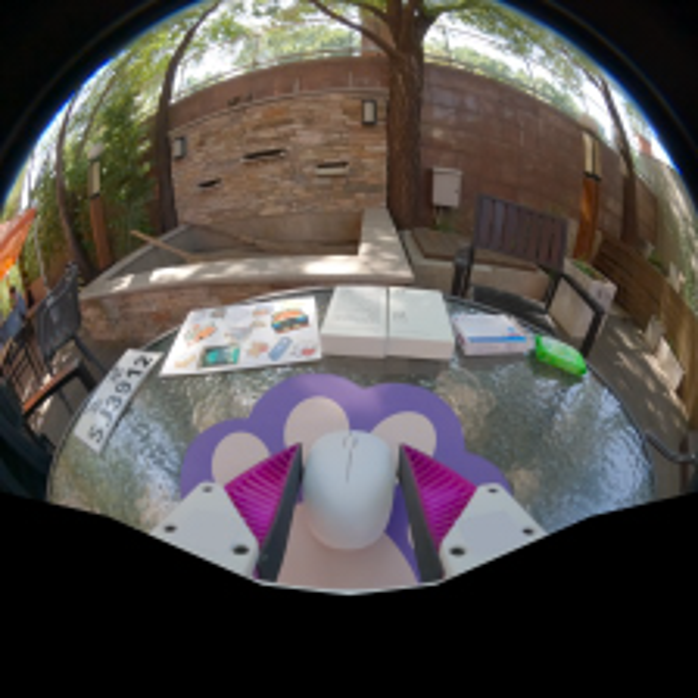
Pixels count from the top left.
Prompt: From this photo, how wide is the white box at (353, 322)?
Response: ~2.9 inches

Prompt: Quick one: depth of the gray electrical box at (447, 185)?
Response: ~94.6 inches

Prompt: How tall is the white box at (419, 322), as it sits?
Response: ~1.1 inches

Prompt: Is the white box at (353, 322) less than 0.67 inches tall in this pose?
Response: No

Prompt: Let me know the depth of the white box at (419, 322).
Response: ~12.4 inches

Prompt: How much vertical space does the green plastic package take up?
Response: ~0.9 inches

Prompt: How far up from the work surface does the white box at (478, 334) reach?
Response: ~0.8 inches

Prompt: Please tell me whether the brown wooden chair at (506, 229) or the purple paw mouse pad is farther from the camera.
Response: The brown wooden chair

